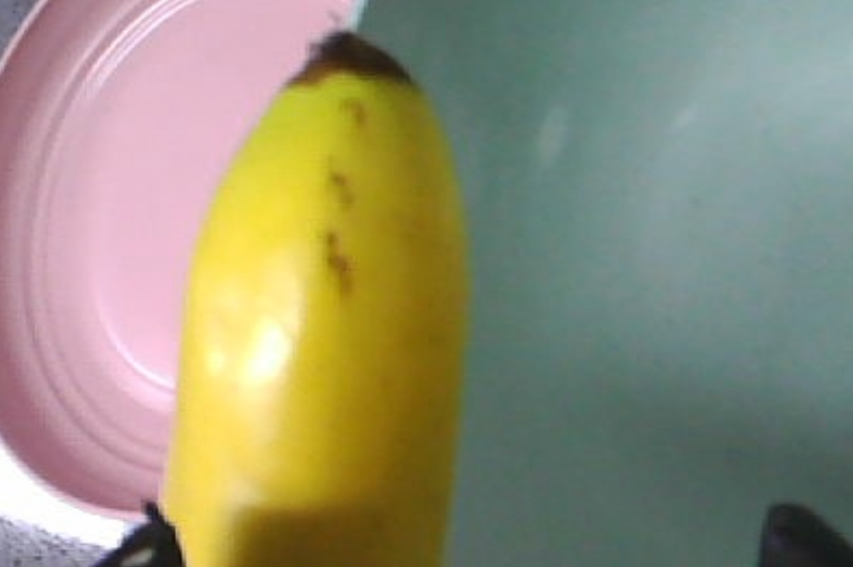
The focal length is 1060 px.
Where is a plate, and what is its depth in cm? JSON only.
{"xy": [130, 85], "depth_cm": 37.8}
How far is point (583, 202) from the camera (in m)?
0.249
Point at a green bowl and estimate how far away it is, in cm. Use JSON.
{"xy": [780, 76], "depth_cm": 24.2}
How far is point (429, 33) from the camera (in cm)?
22.9
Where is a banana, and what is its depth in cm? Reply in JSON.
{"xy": [323, 330], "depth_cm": 12.2}
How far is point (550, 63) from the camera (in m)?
0.244
